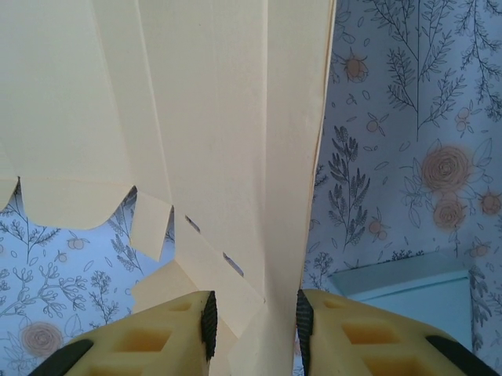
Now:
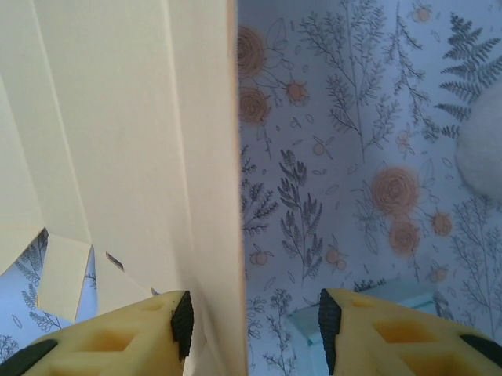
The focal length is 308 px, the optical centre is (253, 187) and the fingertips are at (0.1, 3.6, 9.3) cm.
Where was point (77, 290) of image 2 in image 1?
[160, 240]
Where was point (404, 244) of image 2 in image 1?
[448, 220]
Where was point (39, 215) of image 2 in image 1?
[129, 175]
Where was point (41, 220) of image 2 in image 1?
[131, 179]
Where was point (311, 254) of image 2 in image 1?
[354, 224]
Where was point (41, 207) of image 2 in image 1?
[132, 171]
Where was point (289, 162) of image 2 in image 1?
[341, 138]
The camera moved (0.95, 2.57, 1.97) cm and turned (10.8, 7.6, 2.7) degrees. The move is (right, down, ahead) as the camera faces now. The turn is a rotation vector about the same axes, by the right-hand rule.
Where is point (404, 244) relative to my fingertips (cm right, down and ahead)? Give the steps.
Same point in image 1: (448, 220)
Lens distortion: small
Corrected for the turn = (448, 220) rotated by (-10.8, -7.6, -2.7) degrees = (403, 268)
Disparity in y = 268 - 244 = 24 px
Pixels from centre = 268 - 187 = 81 px
Depth = (focal length × move down - pixels from centre × move ahead) / disparity = (308 × 2.57 - 81 × 1.97) / 24 = (791.56 - 159.57) / 24 = 631.99 / 24 = 26.3 cm
Right of the camera = (x - centre x) × depth / focal length = (404 - 253) × 26.3 / 308 = 12.9 cm
Down from the camera = (y - centre y) × depth / focal length = (244 - 187) × 26.3 / 308 = 4.9 cm
From the fingertips = (right, down, depth) - fingertips = (12.9, 4.9, 26.3) - (0.1, 3.6, 9.3) = (12.8, 1.3, 17.0) cm
Would the fingertips close on that exact spot? no
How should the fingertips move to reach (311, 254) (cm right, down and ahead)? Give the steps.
Same point in image 1: (354, 224)
Lens distortion: small
Corrected for the turn = (354, 224) rotated by (-10.8, -7.6, -2.7) degrees = (316, 279)
Disparity in y = 279 - 254 = 25 px
Pixels from centre = 279 - 187 = 92 px
Depth = (focal length × move down - pixels from centre × move ahead) / disparity = (308 × 2.57 - 92 × 1.97) / 25 = (791.56 - 181.24) / 25 = 610.32 / 25 = 24.4 cm
Right of the camera = (x - centre x) × depth / focal length = (311 - 253) × 24.4 / 308 = 4.6 cm
Down from the camera = (y - centre y) × depth / focal length = (254 - 187) × 24.4 / 308 = 5.3 cm
From the fingertips = (right, down, depth) - fingertips = (4.6, 5.3, 24.4) - (0.1, 3.6, 9.3) = (4.5, 1.7, 15.1) cm
Would the fingertips close on that exact spot? no
